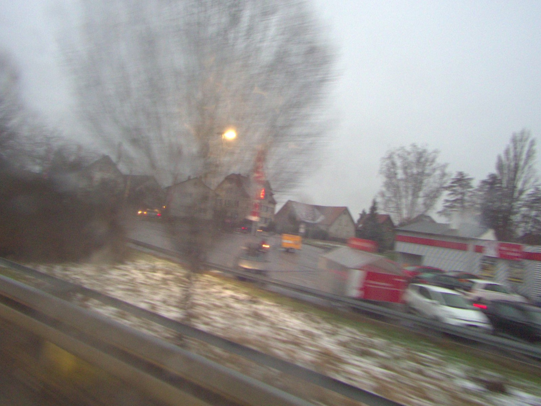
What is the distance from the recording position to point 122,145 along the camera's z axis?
6136 millimetres

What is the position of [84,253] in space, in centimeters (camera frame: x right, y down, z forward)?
(-954, 251, 1674)

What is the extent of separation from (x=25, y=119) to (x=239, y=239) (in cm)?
1152

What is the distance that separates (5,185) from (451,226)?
4234cm

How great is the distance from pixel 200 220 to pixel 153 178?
1104mm

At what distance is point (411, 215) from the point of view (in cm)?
6997

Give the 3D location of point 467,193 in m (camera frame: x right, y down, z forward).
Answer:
(40.36, -1.83, 69.88)

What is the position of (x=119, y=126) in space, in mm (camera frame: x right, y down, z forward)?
(-2665, -1293, 5845)

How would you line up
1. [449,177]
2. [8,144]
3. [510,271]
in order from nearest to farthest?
[8,144], [510,271], [449,177]

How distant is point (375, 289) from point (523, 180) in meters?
82.7

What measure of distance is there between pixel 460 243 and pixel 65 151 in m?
36.6

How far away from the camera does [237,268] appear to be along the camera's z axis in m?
18.0

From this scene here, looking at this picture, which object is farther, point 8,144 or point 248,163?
point 8,144

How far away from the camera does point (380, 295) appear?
1404 centimetres

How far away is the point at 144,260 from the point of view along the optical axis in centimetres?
1992

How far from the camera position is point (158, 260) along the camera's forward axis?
20210mm

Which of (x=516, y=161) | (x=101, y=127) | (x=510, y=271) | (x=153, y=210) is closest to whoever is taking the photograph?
(x=101, y=127)

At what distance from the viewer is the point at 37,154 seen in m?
18.6

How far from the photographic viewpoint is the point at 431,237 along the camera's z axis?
3721 cm

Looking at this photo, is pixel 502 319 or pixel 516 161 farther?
pixel 516 161

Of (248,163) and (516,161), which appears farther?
(516,161)

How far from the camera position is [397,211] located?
71.9 m

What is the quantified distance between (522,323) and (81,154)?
998 inches
